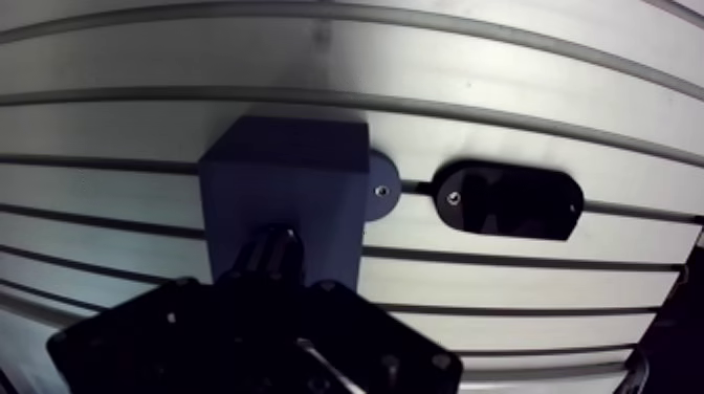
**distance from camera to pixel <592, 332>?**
About 30.3 cm.

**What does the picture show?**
A dark gripper is over a dark blue block-shaped object on a slotted metal surface, with a glossy black rounded plate beside it.

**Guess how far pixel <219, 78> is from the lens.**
About 21.3 cm.

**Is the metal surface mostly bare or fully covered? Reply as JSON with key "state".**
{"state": "mostly bare"}

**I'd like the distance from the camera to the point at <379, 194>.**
About 23.7 cm.

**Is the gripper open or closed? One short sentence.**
The gripper's fingers are too dark to tell whether it is open or closed.

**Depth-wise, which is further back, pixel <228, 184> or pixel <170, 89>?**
Pixel <170, 89>.

